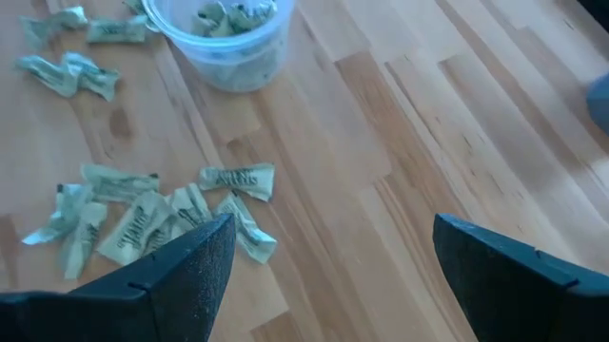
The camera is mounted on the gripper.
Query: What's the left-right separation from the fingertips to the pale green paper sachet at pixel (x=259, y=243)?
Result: Left: 0.050 metres.
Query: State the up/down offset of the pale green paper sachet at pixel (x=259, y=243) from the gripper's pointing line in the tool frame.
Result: Down: 0.080 metres.
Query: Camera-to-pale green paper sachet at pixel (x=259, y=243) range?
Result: 0.239 metres.
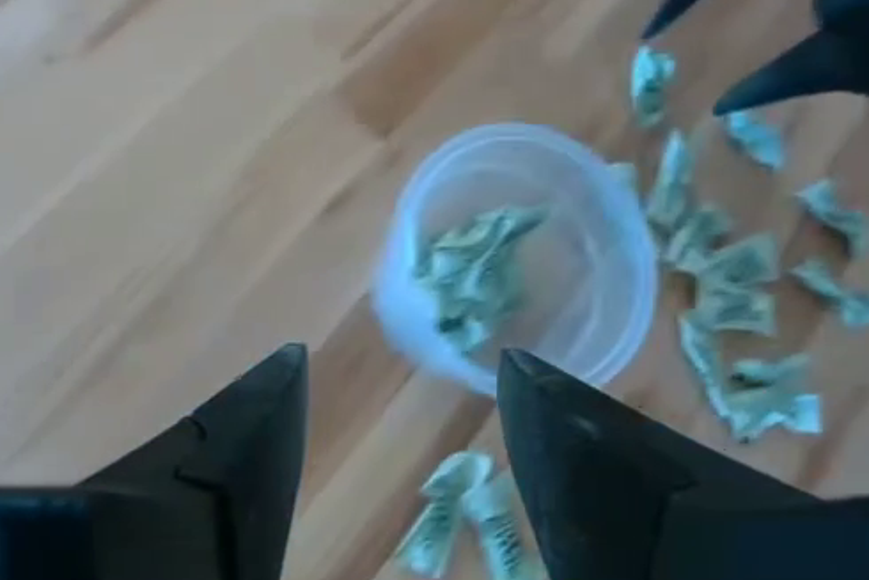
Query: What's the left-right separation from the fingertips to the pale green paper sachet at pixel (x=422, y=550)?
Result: Right: 0.019 metres.
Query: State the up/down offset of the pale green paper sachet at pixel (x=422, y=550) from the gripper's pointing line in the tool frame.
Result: Down: 0.149 metres.
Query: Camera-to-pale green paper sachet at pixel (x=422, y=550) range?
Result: 0.260 metres.
